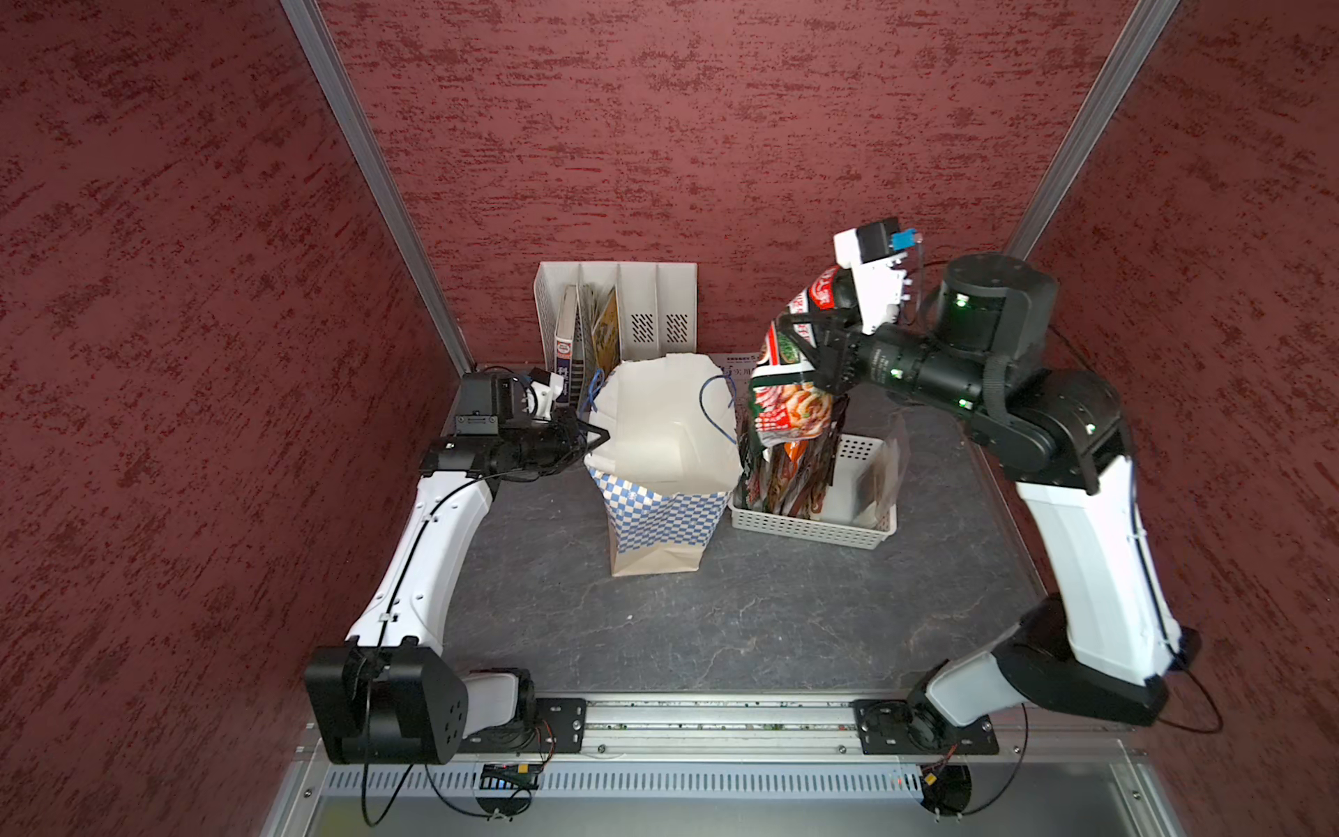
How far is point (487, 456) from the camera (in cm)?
54.7
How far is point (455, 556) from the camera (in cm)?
48.6
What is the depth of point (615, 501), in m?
0.705
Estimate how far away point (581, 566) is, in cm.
91.8
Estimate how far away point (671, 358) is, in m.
0.851
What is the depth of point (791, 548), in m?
0.945
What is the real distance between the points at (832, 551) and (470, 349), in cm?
94.6
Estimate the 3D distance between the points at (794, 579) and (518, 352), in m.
0.822
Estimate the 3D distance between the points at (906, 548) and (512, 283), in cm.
96.1
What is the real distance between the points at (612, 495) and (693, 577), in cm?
29.5
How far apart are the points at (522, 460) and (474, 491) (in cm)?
13.4
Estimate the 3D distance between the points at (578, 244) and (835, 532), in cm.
74.6
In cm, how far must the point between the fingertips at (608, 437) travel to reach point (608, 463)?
4.3
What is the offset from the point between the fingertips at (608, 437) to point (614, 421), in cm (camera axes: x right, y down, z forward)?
0.3, -2.4, 3.8
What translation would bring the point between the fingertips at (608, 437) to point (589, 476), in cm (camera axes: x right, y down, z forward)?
-1.9, 5.2, -5.1
